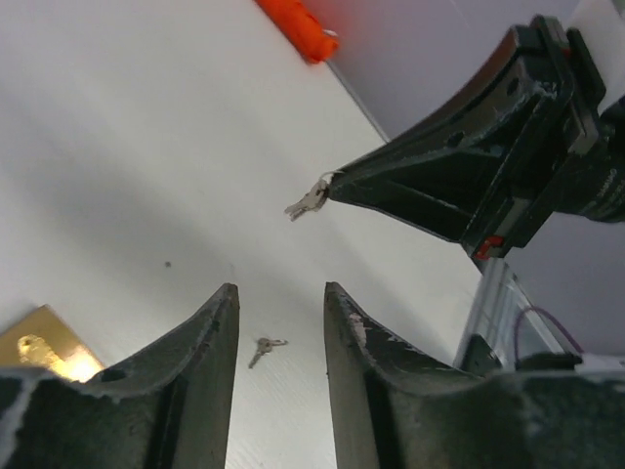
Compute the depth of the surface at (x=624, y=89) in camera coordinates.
Looks like 0.161 m.
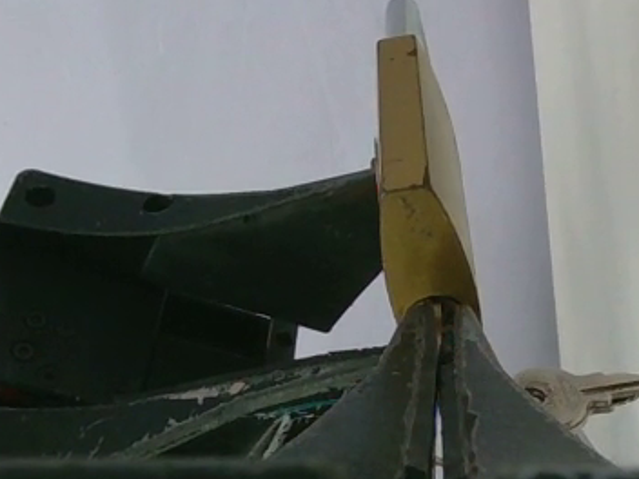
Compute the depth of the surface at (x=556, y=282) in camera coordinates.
Looks like 0.751 m.
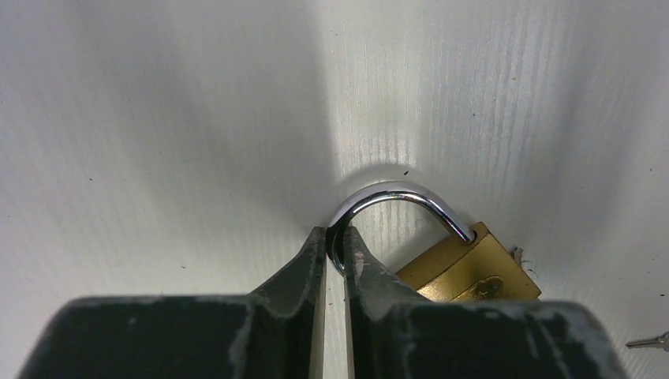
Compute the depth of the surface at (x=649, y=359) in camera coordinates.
Looks like 0.213 m.
